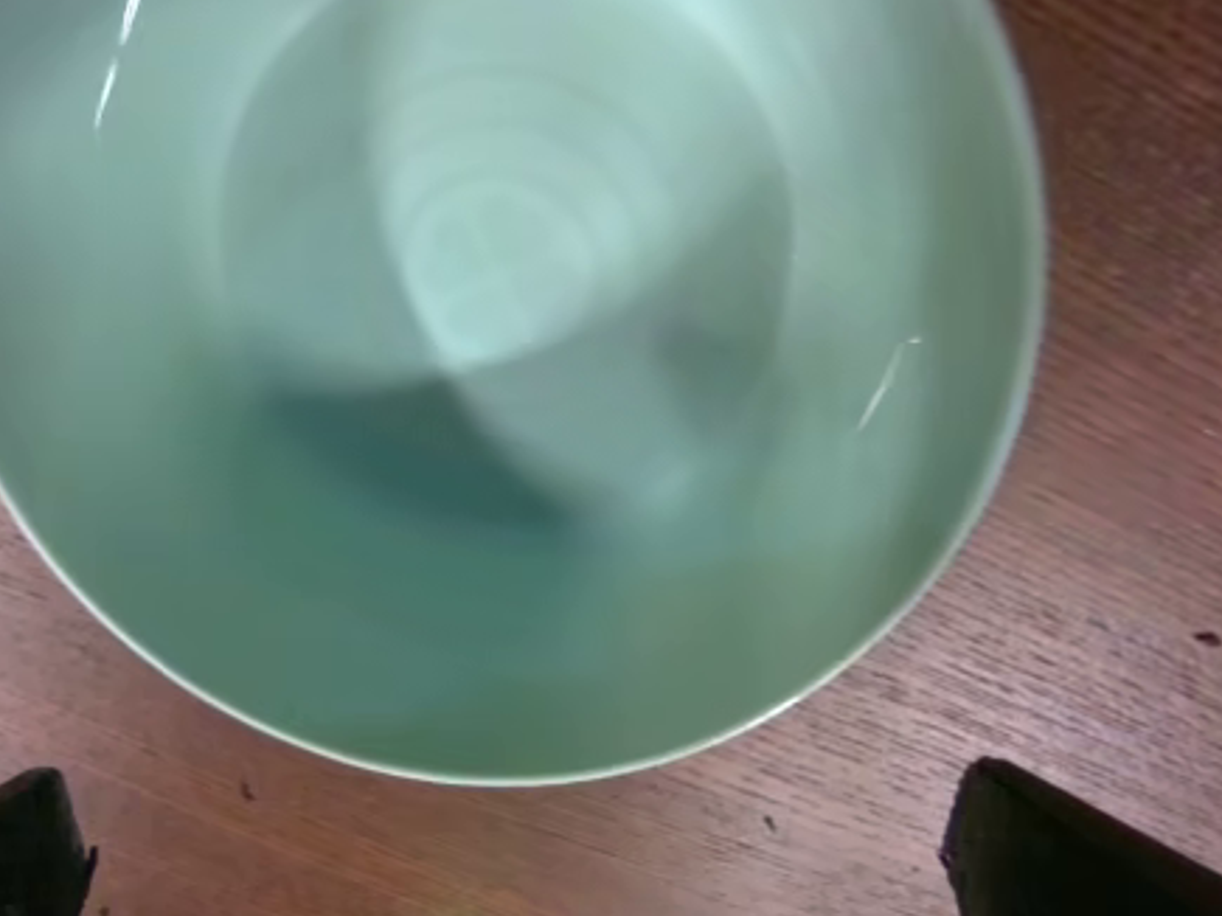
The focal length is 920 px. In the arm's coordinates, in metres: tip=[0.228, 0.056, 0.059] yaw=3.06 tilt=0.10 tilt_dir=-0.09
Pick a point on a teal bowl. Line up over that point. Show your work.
Teal bowl: pixel (470, 352)
Where the gripper would land: (560, 511)
Gap right in the picture ≈ -0.015 m
Gap up in the picture ≈ 0.028 m
Picture right, in the arm's axes = (cos(yaw), sin(yaw)) = (cos(3.06), sin(3.06)) = (-0.997, 0.082)
Picture up, in the arm's axes = (-sin(yaw), cos(yaw)) = (-0.082, -0.997)
Move = gap right × picture right + gap up × picture up = -0.015 × (-0.997, 0.082) + 0.028 × (-0.082, -0.997) = (0.013, -0.029) m
Target = tip + move = (0.228, 0.056) + (0.013, -0.029) = (0.241, 0.027) m
Distance to move = √(0.013² + (-0.029)²) = 0.032 m
Lined up before the move (within 0.02 m)? 0.032 ≥ 0.02, so no
